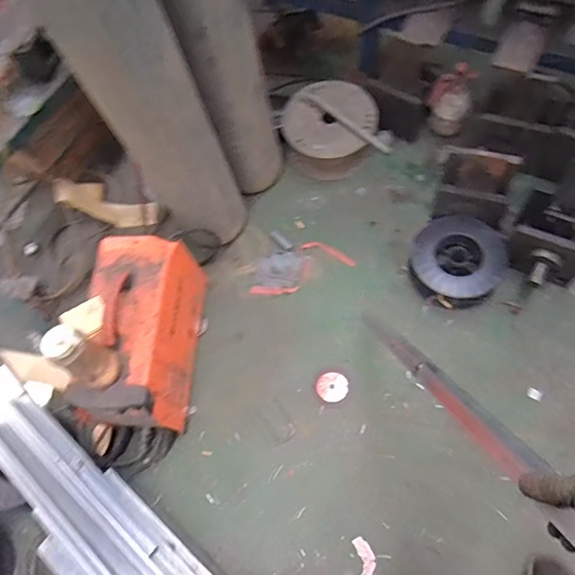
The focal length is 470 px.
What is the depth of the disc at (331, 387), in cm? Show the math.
Endpoints: (314, 387), (348, 387)
Actual span ≈ 9.6 cm
Span in the image = 348 - 314 = 34 px
Depth = focal length × actual span / span in the image = 470 × 9.6 / 34 = 132.7 cm
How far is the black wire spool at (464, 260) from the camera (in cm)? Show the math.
Endpoints: (408, 260), (508, 260)
Actual span ≈ 29.3 cm
Span in the image = 508 - 408 = 100 px
Depth = focal length × actual span / span in the image = 470 × 29.3 / 100 = 137.7 cm
